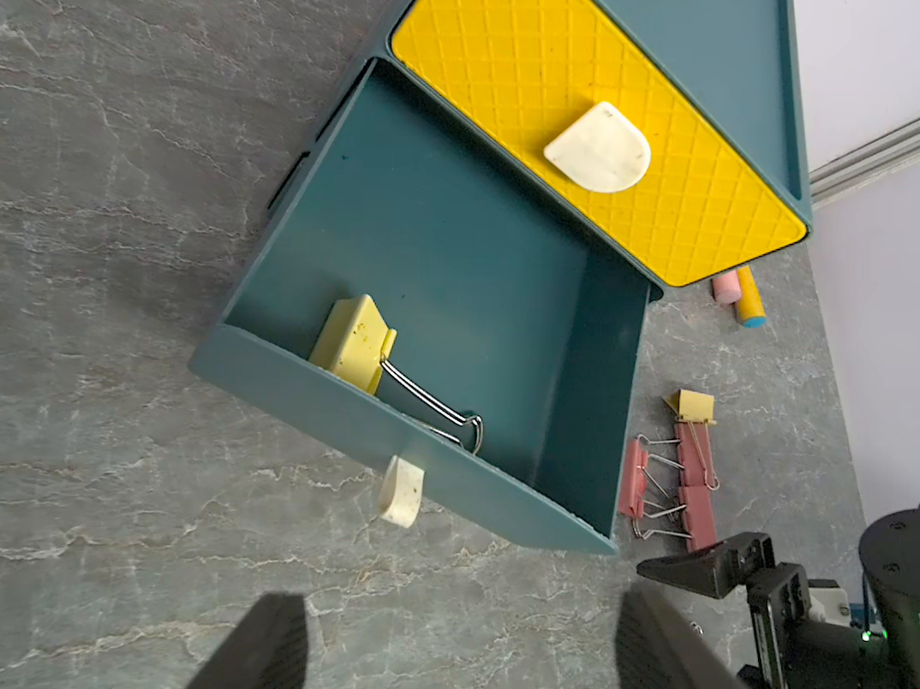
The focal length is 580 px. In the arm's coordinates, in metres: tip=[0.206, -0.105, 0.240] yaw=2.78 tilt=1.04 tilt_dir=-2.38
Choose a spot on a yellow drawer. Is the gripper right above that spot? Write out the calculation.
Yellow drawer: at (505, 36)
Where the gripper would land: (160, 589)
Error right in the picture ~ 0.045 m
Error up in the picture ~ 0.174 m
Picture right, in the arm's axes = (cos(yaw), sin(yaw)) = (cos(2.78), sin(2.78)) = (-0.935, 0.354)
Picture up, in the arm's axes = (-sin(yaw), cos(yaw)) = (-0.354, -0.935)
Move = error right * picture right + error up * picture up = 0.045 * (-0.935, 0.354) + 0.174 * (-0.354, -0.935) = (-0.104, -0.147) m
Target = tip + move = (0.206, -0.105) + (-0.104, -0.147) = (0.102, -0.252) m
Distance to move = sqrt((-0.104)**2 + (-0.147)**2) = 0.180 m
Lined up (within 0.02 m)? 0.180 >= 0.02, so no
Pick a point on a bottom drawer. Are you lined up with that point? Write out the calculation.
Bottom drawer: at (408, 222)
Where the gripper would land: (160, 589)
Error right in the picture ~ 0.074 m
Error up in the picture ~ 0.165 m
Picture right, in the arm's axes = (cos(yaw), sin(yaw)) = (cos(2.78), sin(2.78)) = (-0.935, 0.354)
Picture up, in the arm's axes = (-sin(yaw), cos(yaw)) = (-0.354, -0.935)
Move = error right * picture right + error up * picture up = 0.074 * (-0.935, 0.354) + 0.165 * (-0.354, -0.935) = (-0.128, -0.128) m
Target = tip + move = (0.206, -0.105) + (-0.128, -0.128) = (0.078, -0.233) m
Distance to move = sqrt((-0.128)**2 + (-0.128)**2) = 0.181 m
Lined up (within 0.02 m)? 0.181 >= 0.02, so no
